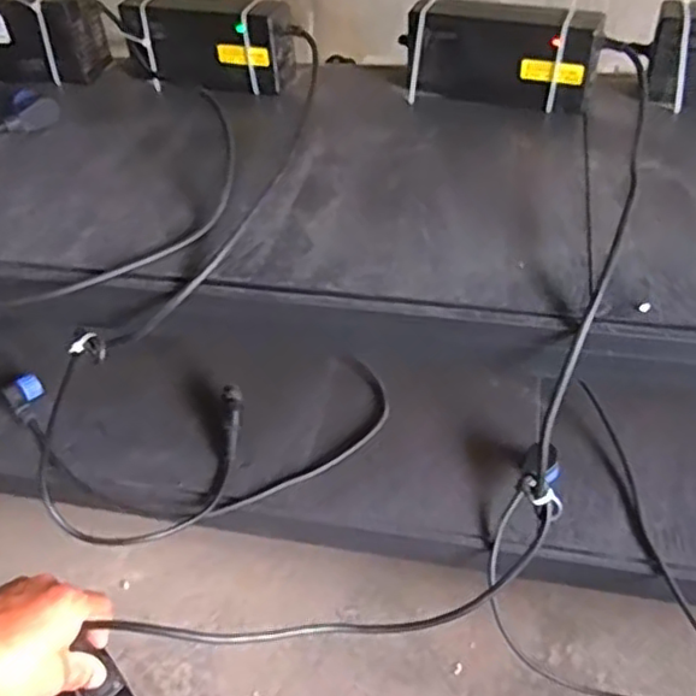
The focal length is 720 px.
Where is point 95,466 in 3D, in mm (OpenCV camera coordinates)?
(-276, 130, 789)

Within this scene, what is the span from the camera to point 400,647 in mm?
799

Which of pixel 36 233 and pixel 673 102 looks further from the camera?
pixel 673 102

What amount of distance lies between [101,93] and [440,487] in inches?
21.64

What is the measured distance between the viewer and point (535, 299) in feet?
1.650

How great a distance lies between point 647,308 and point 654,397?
34.2cm

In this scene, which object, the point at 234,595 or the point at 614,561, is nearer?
the point at 614,561

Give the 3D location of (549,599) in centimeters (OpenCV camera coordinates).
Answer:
(23.2, 28.9, 83.3)

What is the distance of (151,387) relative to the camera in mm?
846

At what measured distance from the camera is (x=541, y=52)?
25.97 inches

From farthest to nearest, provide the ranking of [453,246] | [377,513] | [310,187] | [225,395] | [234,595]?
1. [234,595]
2. [225,395]
3. [377,513]
4. [310,187]
5. [453,246]

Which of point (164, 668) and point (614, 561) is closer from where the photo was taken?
point (614, 561)

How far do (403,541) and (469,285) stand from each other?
1.016 ft

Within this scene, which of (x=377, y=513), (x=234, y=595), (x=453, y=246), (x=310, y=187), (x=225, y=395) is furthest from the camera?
(x=234, y=595)

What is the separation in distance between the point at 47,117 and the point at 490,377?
552mm

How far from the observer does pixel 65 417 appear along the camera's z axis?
0.828 metres

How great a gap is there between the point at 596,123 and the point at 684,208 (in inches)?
5.82

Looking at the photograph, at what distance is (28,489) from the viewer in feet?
2.566

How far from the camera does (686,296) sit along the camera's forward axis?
0.494 m

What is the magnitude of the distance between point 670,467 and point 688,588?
12.5cm

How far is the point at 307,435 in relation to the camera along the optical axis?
793 millimetres

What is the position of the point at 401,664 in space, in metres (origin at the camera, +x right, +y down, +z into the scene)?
(0.058, 0.344, 0.787)

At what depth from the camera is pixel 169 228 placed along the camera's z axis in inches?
23.03
